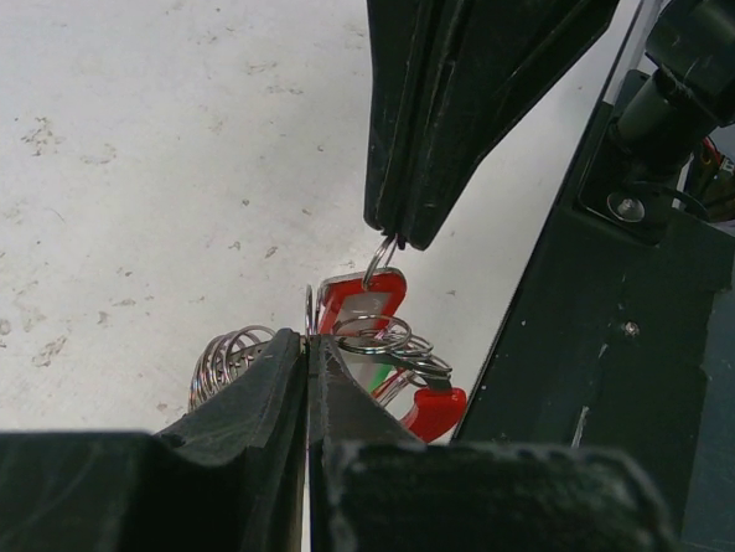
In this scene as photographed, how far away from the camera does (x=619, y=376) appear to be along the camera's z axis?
36.1cm

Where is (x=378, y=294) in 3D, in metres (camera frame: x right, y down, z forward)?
(0.003, 0.005, 0.158)

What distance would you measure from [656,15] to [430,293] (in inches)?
17.90

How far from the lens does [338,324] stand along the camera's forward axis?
154 mm

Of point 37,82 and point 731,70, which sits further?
point 37,82

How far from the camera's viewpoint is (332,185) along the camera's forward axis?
39.6 cm

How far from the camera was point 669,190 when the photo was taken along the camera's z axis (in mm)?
445

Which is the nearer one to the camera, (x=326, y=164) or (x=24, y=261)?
(x=24, y=261)

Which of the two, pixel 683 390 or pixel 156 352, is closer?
pixel 156 352

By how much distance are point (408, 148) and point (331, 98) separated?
1.128ft

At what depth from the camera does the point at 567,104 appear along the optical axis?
1.622 feet

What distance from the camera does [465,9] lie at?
0.101 m

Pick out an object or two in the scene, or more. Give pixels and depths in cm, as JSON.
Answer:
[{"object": "red-tagged key", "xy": [361, 302], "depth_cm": 15.6}]

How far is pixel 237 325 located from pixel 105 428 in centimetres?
9.4

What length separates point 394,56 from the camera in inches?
4.36

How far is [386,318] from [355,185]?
254mm

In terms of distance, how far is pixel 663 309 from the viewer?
15.58 inches

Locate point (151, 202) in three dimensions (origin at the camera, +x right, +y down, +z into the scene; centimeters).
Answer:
(-14.9, -5.0, 35.9)
